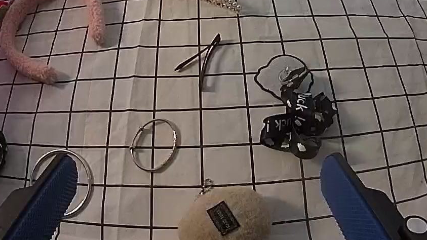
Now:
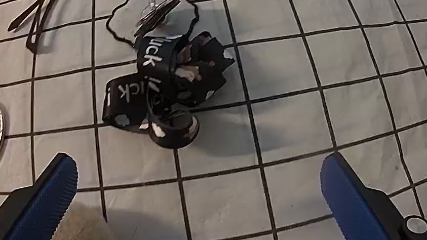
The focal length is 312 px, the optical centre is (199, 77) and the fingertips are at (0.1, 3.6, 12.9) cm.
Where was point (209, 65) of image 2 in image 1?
[325, 112]
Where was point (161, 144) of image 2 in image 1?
[299, 156]
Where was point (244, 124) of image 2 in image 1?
[339, 149]
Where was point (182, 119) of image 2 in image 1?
[310, 143]
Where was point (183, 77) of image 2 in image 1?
[316, 118]
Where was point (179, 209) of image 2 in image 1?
[301, 197]
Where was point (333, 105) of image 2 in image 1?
[387, 141]
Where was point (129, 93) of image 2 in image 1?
[280, 125]
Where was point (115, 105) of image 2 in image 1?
[271, 131]
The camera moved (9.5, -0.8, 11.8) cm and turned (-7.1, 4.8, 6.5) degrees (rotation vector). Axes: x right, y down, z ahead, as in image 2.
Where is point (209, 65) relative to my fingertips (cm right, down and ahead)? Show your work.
Match in image 1: (325, 112)
Lens distortion: too large to triangulate
Depth by eye ≈ 17.5 cm
Right of the camera = (x - centre x) · depth / focal length = (209 - 199) · 17.5 / 312 = 0.6 cm
Down from the camera = (y - centre y) · depth / focal length = (65 - 77) · 17.5 / 312 = -0.7 cm
From the fingertips = (right, down, depth) - fingertips = (0.6, -0.7, 17.5) - (0.1, 3.6, 12.9) = (0.5, -4.3, 4.6) cm
If I closed now, would that point be between the fingertips? no
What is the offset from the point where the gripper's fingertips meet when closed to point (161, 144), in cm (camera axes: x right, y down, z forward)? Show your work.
Match in image 1: (299, 156)
Lens distortion: too large to triangulate
Depth by eye ≈ 16.2 cm
Right of the camera = (x - centre x) · depth / focal length = (161 - 199) · 16.2 / 312 = -2.0 cm
Down from the camera = (y - centre y) · depth / focal length = (144 - 77) · 16.2 / 312 = 3.5 cm
From the fingertips = (right, down, depth) - fingertips = (-2.0, 3.5, 16.2) - (0.1, 3.6, 12.9) = (-2.1, -0.1, 3.3) cm
If I closed now, would that point be between the fingertips? no
